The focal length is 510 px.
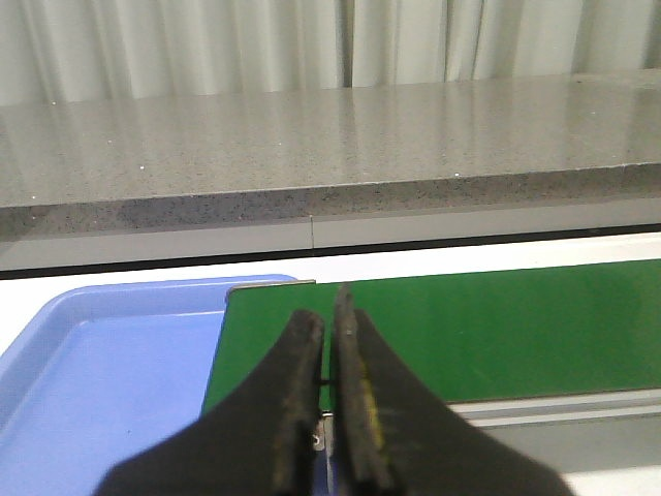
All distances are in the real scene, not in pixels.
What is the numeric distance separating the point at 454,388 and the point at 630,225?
44.4 centimetres

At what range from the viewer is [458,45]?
1095 millimetres

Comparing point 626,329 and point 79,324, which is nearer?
point 626,329

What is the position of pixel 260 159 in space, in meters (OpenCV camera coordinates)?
(-0.098, -0.091, 0.706)

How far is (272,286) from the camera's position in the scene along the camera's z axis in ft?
1.459

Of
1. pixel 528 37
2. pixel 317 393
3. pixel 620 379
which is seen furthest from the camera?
pixel 528 37

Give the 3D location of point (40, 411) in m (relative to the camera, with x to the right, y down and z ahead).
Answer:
(-0.238, 0.153, 0.418)

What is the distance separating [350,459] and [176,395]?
388 millimetres

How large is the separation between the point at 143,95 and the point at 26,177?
0.552 meters

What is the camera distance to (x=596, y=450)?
1.111 feet

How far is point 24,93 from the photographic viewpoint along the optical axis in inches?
46.68

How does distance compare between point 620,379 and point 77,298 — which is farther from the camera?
point 77,298

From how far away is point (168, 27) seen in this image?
110.5 centimetres

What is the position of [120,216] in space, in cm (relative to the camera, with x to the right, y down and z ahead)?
(-25.1, -1.0, 60.5)

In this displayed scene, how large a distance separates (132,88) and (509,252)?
0.955m

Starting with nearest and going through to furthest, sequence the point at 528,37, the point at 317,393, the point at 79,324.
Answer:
the point at 317,393, the point at 79,324, the point at 528,37

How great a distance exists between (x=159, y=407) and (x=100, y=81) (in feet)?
3.175

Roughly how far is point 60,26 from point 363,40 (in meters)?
0.647

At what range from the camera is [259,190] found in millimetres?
598

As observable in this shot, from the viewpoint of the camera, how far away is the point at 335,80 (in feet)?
3.696

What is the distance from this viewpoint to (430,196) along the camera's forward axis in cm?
60.4

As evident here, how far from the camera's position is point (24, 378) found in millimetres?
439
